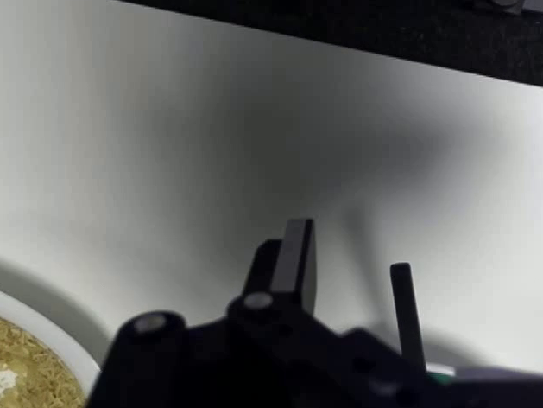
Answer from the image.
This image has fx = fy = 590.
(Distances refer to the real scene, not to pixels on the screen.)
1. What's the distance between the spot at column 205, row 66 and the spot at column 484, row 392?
Close to 28.2 centimetres.
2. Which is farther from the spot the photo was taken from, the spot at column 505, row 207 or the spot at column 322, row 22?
The spot at column 322, row 22 is further.
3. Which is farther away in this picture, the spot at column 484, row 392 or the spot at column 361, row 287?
Looks like the spot at column 361, row 287.
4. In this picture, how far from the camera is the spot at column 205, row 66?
The depth is 33.7 centimetres.
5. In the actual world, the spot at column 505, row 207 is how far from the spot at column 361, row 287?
Roughly 9.4 centimetres in a straight line.
